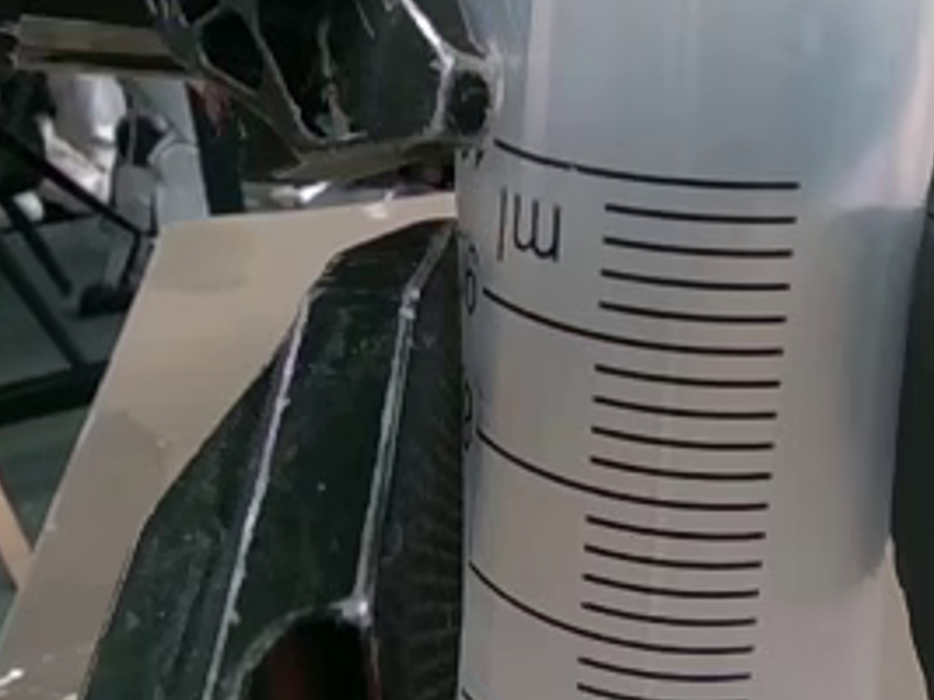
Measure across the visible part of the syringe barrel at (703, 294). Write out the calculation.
Actual span ≈ 2.8 cm
Endpoints: (467, 294), (907, 294)
Apparent span = 907 − 467 = 440 px
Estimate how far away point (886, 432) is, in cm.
8.8
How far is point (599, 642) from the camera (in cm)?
9.1
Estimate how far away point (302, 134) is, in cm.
11.5
